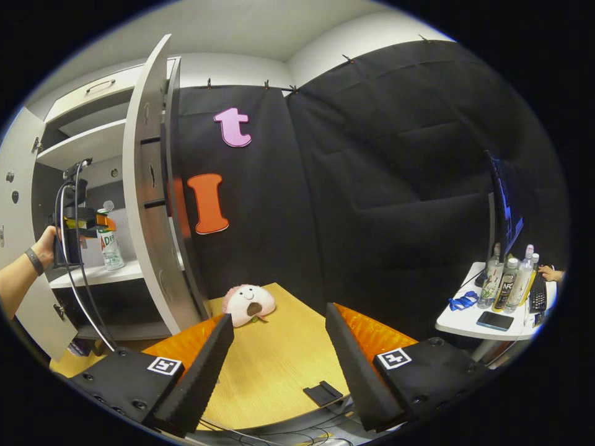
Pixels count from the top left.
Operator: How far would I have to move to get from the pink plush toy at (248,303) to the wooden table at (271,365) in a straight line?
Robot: 30.5 centimetres.
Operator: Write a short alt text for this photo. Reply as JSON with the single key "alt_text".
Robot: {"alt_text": "Fisheye view from a gripper facing a wooden table, an open cabinet and black cloth hung with two colorful letters"}
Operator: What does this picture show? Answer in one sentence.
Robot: A wide-angle view from a gripper shows a room with a wooden table, a plush toy, an open cabinet, black cloth-covered walls and a small white table holding bottles.
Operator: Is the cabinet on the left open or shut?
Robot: Open
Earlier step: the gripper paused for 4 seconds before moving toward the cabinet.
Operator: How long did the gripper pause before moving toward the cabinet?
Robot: The gripper paused for 4 seconds.
